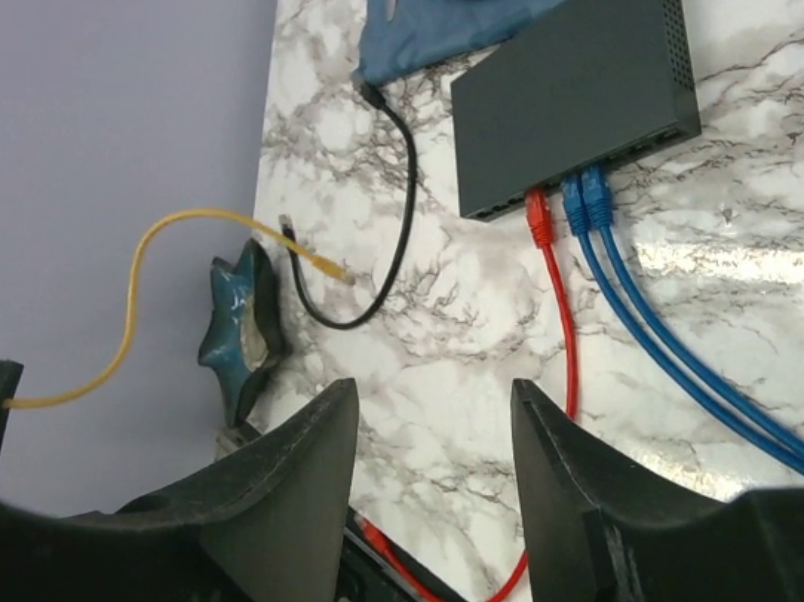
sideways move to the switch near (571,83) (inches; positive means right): +2.8
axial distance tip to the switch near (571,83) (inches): 8.9
